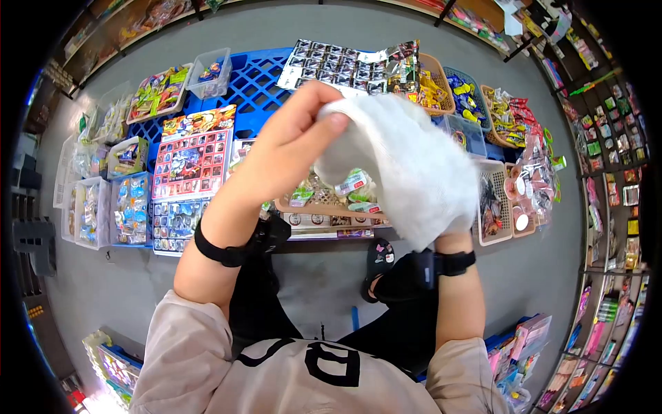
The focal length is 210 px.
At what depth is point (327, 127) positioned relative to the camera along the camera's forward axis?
155mm

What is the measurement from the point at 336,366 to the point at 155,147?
94.2 cm

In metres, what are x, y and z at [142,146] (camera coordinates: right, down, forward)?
(-0.752, -0.268, 0.554)

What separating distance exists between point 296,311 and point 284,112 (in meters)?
0.781

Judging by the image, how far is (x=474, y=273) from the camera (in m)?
0.271

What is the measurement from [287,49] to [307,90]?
82.6 cm

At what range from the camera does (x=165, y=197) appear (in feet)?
1.912

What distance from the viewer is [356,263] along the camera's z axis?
2.630ft

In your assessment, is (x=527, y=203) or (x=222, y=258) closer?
(x=222, y=258)

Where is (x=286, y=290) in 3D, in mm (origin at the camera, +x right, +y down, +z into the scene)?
(-172, 292, 759)

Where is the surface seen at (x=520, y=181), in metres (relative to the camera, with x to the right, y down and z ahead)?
(0.787, -0.135, 0.615)

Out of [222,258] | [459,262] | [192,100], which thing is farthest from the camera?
[192,100]

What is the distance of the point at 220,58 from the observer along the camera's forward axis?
26.15 inches

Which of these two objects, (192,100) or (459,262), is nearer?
(459,262)

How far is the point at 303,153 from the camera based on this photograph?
0.498 ft

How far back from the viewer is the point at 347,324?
78.6 cm

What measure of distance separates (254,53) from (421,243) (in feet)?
3.104

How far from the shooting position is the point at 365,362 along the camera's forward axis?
241 mm

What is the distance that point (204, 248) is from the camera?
0.196 metres

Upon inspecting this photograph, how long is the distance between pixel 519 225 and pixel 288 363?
0.987 meters

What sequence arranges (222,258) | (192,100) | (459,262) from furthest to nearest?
(192,100), (459,262), (222,258)

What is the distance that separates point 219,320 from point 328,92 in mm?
286
